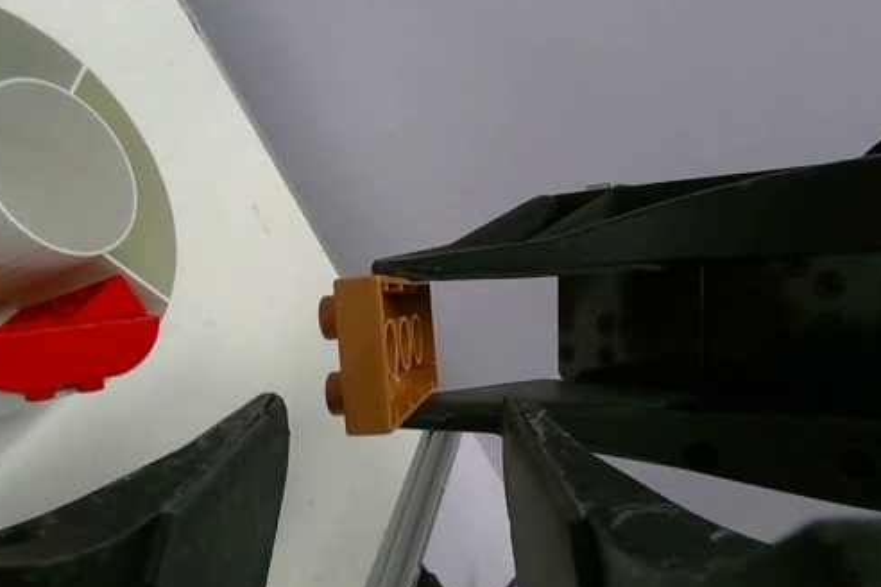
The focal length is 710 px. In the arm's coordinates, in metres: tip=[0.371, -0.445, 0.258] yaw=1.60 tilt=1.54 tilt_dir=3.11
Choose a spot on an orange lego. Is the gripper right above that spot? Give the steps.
Orange lego: at (378, 315)
Going straight down, the gripper lands at: (392, 409)
Error right in the picture ≈ -0.018 m
Error up in the picture ≈ 0.011 m
Picture right, in the arm's axes = (cos(yaw), sin(yaw)) = (cos(1.60), sin(1.60)) = (-0.029, 1.000)
Picture up, in the arm's axes = (-sin(yaw), cos(yaw)) = (-1.000, -0.029)
Move = error right * picture right + error up * picture up = -0.018 * (-0.029, 1.000) + 0.011 * (-1.000, -0.029) = (-0.010, -0.018) m
New position = tip + move = (0.371, -0.445) + (-0.010, -0.018) = (0.361, -0.463) m
Length of the move = sqrt((-0.010)^2 + (-0.018)^2) = 0.021 m
Lined up (within 0.02 m)? 0.021 >= 0.02, so no
